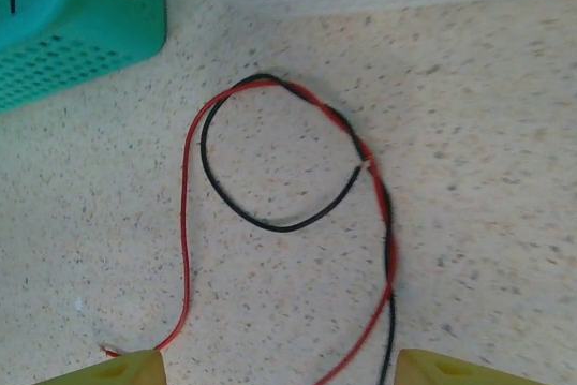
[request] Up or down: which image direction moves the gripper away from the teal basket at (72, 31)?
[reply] down
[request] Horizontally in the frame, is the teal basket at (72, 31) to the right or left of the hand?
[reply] left
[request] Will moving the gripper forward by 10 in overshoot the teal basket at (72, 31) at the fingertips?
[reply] yes
